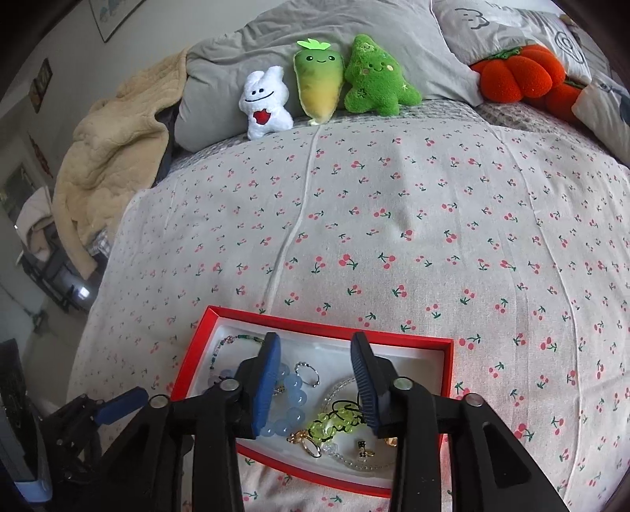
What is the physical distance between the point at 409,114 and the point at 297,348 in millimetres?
480

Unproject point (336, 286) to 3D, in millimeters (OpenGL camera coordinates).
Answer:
(18, -8, -216)

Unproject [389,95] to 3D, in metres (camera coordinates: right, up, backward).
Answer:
(0.145, 0.361, -0.366)

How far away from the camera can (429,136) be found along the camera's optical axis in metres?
0.27

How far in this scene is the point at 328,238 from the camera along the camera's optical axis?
24.5 centimetres

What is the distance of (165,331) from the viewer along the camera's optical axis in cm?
24.4

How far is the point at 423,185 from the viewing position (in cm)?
24.4

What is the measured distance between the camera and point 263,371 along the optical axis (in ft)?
0.29

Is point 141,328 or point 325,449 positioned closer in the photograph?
point 325,449

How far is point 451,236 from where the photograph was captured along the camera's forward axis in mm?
214

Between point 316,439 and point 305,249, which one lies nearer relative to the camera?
point 316,439

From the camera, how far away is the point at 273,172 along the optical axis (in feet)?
1.08

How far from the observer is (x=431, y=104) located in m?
0.42

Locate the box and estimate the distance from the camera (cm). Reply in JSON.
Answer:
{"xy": [315, 327], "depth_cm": 14.7}

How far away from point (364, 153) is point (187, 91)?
666mm

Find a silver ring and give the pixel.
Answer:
[307,372]

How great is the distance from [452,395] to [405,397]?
10.9 cm

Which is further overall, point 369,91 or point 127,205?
point 127,205

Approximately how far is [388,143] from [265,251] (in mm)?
215
